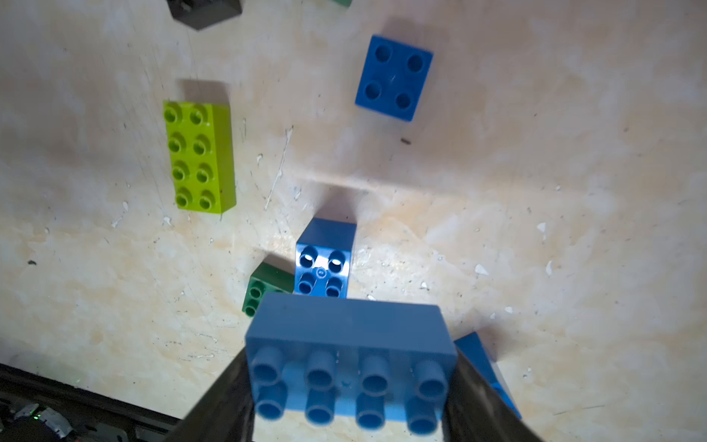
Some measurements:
[request] Answer this for the image: the point at (105,366) closer to the camera than the point at (208,269)?
[reply] Nope.
[request] What distance separates the point at (196,297) from the camera?
[reply] 212 millimetres.
[request] How far does the point at (208,269) sit from the point at (105,366)?
[reply] 183 millimetres.
